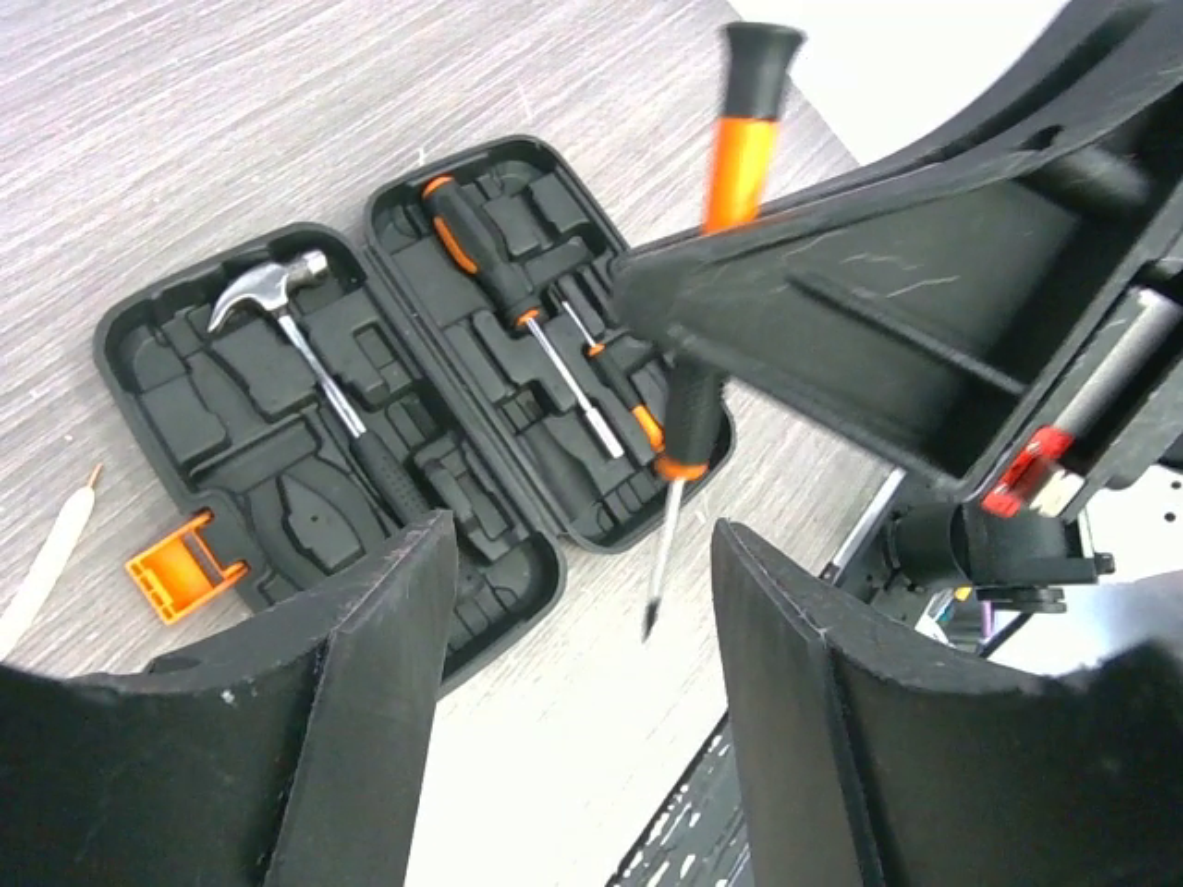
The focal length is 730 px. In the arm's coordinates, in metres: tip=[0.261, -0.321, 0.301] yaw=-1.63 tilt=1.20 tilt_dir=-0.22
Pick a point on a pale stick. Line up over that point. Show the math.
Pale stick: pixel (52, 551)
Spot straight below the gripper: (386, 609)
Gap right in the picture ≈ -0.159 m
Gap up in the picture ≈ 0.021 m
Picture right, in the arm's axes = (cos(yaw), sin(yaw)) = (cos(-1.63), sin(-1.63)) = (-0.059, -0.998)
Picture up, in the arm's axes = (-sin(yaw), cos(yaw)) = (0.998, -0.059)
Move = gap right × picture right + gap up × picture up = -0.159 × (-0.059, -0.998) + 0.021 × (0.998, -0.059) = (0.030, 0.157) m
Goal = tip + move = (0.261, -0.321) + (0.030, 0.157) = (0.291, -0.164) m
Distance to move = √(0.030² + 0.157²) = 0.160 m
Lined up already (within 0.02 m)? 0.160 ≥ 0.02, so no
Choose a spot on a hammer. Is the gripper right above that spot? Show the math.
Hammer: pixel (268, 287)
Spot straight below the gripper: (386, 609)
Gap right in the picture ≈ -0.080 m
Gap up in the picture ≈ 0.163 m
Picture right, in the arm's axes = (cos(yaw), sin(yaw)) = (cos(-1.63), sin(-1.63)) = (-0.059, -0.998)
Picture up, in the arm's axes = (-sin(yaw), cos(yaw)) = (0.998, -0.059)
Move = gap right × picture right + gap up × picture up = -0.080 × (-0.059, -0.998) + 0.163 × (0.998, -0.059) = (0.167, 0.070) m
Goal = tip + move = (0.261, -0.321) + (0.167, 0.070) = (0.428, -0.251) m
Distance to move = √(0.167² + 0.070²) = 0.181 m
Lined up (within 0.02 m)? 0.181 ≥ 0.02, so no
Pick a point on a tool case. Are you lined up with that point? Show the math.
Tool case: pixel (200, 398)
Spot straight below the gripper: (386, 609)
Gap right in the picture ≈ -0.104 m
Gap up in the picture ≈ 0.099 m
Picture right, in the arm's axes = (cos(yaw), sin(yaw)) = (cos(-1.63), sin(-1.63)) = (-0.059, -0.998)
Picture up, in the arm's axes = (-sin(yaw), cos(yaw)) = (0.998, -0.059)
Move = gap right × picture right + gap up × picture up = -0.104 × (-0.059, -0.998) + 0.099 × (0.998, -0.059) = (0.105, 0.098) m
Goal = tip + move = (0.261, -0.321) + (0.105, 0.098) = (0.366, -0.223) m
Distance to move = √(0.105² + 0.098²) = 0.144 m
Lined up (within 0.02 m)? 0.144 ≥ 0.02, so no
